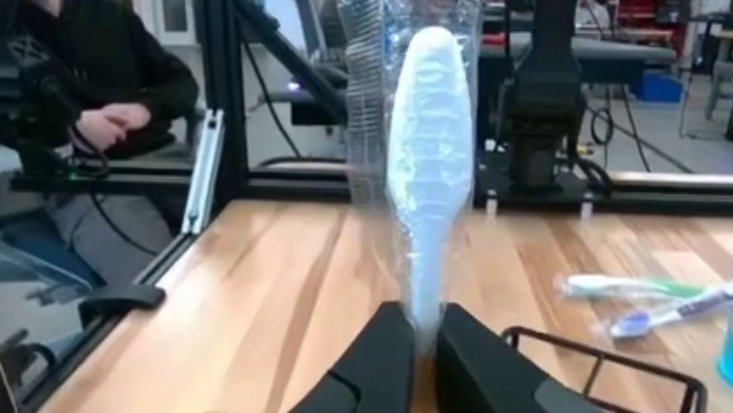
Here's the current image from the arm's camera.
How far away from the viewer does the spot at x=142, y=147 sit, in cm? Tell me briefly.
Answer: From the viewpoint of this photo, the spot at x=142, y=147 is 142.2 cm away.
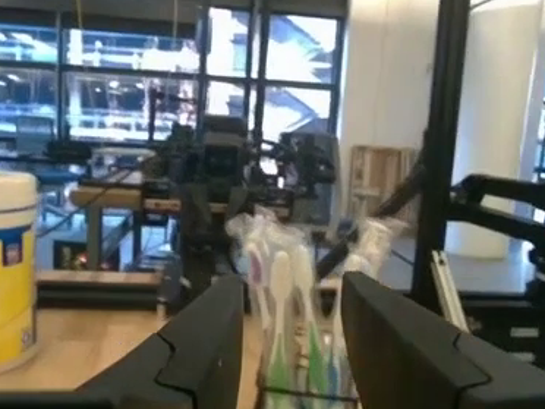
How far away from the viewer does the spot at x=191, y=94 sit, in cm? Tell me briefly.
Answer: From the viewpoint of this photo, the spot at x=191, y=94 is 445.4 cm away.
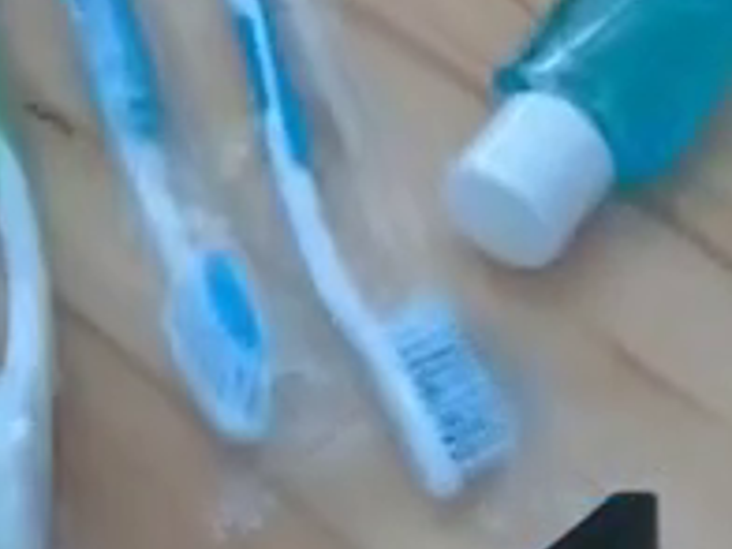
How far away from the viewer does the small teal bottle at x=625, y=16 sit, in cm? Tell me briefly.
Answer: From the viewpoint of this photo, the small teal bottle at x=625, y=16 is 21.3 cm away.
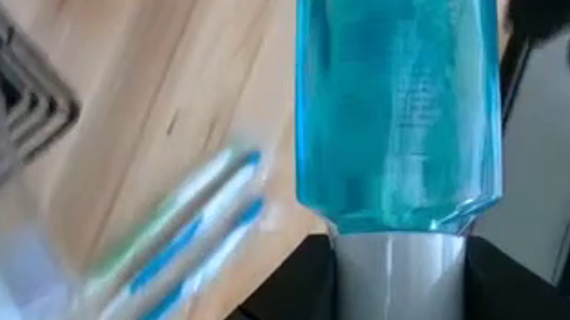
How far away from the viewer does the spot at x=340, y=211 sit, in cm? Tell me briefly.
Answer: From the viewpoint of this photo, the spot at x=340, y=211 is 9.3 cm away.
